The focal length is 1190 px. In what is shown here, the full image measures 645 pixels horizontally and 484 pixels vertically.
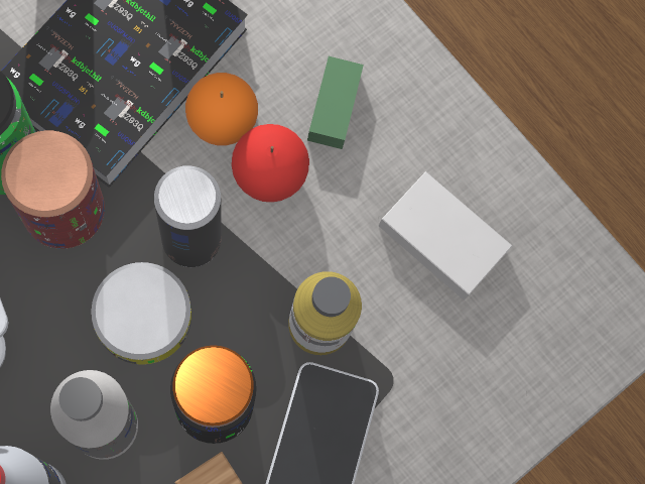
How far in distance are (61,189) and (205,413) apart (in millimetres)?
218

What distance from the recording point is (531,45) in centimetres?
199.3

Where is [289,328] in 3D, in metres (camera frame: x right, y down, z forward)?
(-0.029, 0.076, 1.041)

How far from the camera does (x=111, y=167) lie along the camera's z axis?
3.416 feet

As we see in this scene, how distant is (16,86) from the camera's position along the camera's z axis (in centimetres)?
105.4

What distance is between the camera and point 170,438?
1017 millimetres

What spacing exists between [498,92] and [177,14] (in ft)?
3.212

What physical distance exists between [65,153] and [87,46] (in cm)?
15.1

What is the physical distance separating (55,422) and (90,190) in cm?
19.6

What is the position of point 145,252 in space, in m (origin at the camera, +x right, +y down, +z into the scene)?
(-0.158, 0.009, 1.057)

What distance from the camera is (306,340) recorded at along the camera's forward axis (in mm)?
999

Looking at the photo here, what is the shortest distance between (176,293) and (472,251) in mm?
264

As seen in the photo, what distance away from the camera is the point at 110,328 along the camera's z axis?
39.44 inches

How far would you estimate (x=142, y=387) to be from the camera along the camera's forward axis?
1.026 m

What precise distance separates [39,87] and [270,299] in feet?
0.923

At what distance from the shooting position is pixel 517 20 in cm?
200.3

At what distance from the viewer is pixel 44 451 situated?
3.298 feet

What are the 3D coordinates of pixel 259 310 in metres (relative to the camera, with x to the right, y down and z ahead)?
(-0.056, 0.060, 1.052)
